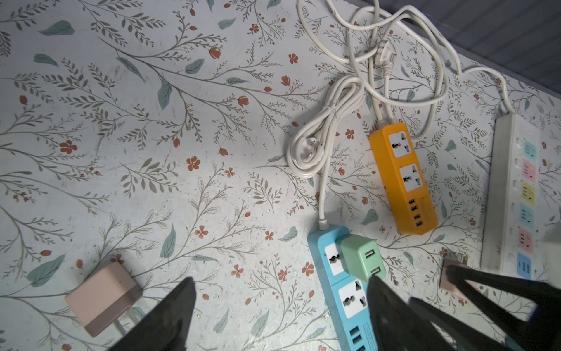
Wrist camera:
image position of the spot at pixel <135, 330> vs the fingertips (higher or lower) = lower
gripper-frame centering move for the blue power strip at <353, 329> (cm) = right: 9 / down: 18
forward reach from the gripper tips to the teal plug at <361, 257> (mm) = 87
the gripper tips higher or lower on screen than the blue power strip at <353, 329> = higher
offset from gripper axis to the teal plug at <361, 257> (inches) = right: 3 / down: 3
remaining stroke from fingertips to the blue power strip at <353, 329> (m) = 0.08
